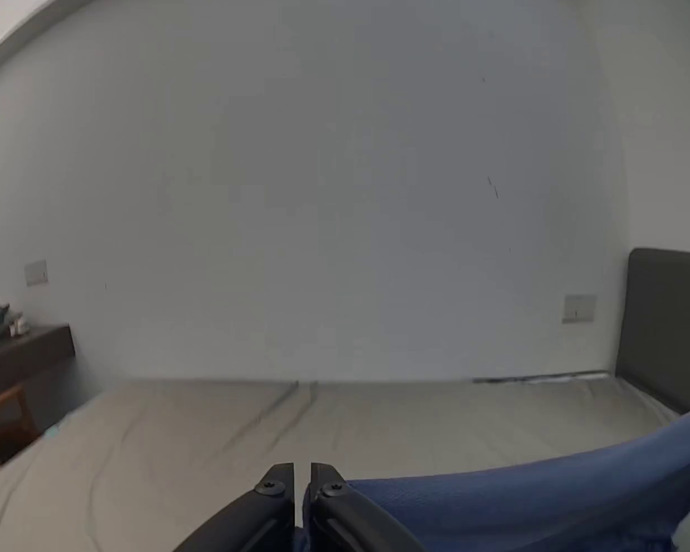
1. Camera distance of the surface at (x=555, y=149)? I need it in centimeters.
93.9 centimeters
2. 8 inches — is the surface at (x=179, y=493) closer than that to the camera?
no
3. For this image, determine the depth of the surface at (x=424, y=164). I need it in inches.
36.9 inches
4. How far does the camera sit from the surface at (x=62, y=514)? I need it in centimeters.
30.2 centimeters
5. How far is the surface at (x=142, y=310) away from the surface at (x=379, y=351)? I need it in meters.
0.824 meters
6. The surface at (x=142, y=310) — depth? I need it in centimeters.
94.8 centimeters
